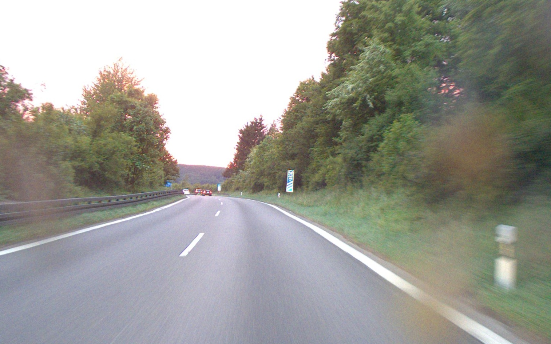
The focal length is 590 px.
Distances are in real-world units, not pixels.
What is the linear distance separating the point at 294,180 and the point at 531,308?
5512cm

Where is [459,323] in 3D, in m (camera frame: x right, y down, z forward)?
(2.07, 1.63, 6.57)

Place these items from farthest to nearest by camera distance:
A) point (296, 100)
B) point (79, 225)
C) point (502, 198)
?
1. point (296, 100)
2. point (79, 225)
3. point (502, 198)

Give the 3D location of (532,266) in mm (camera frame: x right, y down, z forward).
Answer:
(4209, 1472, 9585)

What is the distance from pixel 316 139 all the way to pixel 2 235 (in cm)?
4681

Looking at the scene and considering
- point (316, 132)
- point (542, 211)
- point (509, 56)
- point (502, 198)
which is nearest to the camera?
point (542, 211)

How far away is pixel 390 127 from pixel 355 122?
18.7 ft

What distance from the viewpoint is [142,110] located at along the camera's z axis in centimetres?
5429

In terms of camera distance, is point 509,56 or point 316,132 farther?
point 316,132

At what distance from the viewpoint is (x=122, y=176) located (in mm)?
49229

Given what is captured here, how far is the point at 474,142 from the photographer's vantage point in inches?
696

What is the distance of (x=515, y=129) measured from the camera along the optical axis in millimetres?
15796

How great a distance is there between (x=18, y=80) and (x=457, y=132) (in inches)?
1125

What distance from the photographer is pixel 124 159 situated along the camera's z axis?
4321cm

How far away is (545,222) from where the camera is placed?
38.7 feet

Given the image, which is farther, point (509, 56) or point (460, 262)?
point (509, 56)

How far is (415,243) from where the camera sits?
12641mm

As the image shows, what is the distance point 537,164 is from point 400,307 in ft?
25.6

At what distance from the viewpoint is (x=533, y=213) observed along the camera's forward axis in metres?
12.3

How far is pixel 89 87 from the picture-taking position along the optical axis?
73.3 meters

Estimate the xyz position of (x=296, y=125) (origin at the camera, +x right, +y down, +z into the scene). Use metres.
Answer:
(2.44, -5.10, 67.42)

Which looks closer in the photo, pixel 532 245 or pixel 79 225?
pixel 532 245

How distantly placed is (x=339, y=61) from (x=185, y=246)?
43.7m
